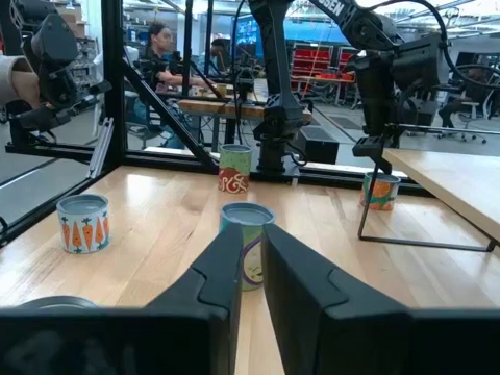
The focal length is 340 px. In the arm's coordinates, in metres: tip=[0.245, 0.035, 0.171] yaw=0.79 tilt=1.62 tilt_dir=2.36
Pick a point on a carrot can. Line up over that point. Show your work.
Carrot can: at (82, 211)
Spot straight below the gripper: below the picture
Gap right in the picture ≈ -0.182 m
Gap up in the picture ≈ 0.303 m
Picture right, in the arm's axes = (cos(yaw), sin(yaw)) = (cos(0.79), sin(0.79)) = (0.704, 0.710)
Picture up, in the arm's axes = (-sin(yaw), cos(yaw)) = (-0.710, 0.704)
Move = gap right × picture right + gap up × picture up = -0.182 × (0.704, 0.710) + 0.303 × (-0.710, 0.704) = (-0.343, 0.084) m
Goal = tip + move = (0.245, 0.035) + (-0.343, 0.084) = (-0.098, 0.119) m
Distance to move = √((-0.343)² + 0.084²) = 0.353 m
Already lined up (within 0.02 m)? 0.353 ≥ 0.02, so no
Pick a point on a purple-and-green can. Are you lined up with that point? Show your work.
Purple-and-green can: at (251, 215)
Spot straight below the gripper: below the picture
Gap right in the picture ≈ 0.029 m
Gap up in the picture ≈ 0.261 m
Picture right, in the arm's axes = (cos(yaw), sin(yaw)) = (cos(0.79), sin(0.79)) = (0.704, 0.710)
Picture up, in the arm's axes = (-sin(yaw), cos(yaw)) = (-0.710, 0.704)
Move = gap right × picture right + gap up × picture up = 0.029 × (0.704, 0.710) + 0.261 × (-0.710, 0.704) = (-0.165, 0.204) m
Goal = tip + move = (0.245, 0.035) + (-0.165, 0.204) = (0.080, 0.239) m
Distance to move = √((-0.165)² + 0.204²) = 0.262 m
Lined up (within 0.02 m)? 0.262 ≥ 0.02, so no
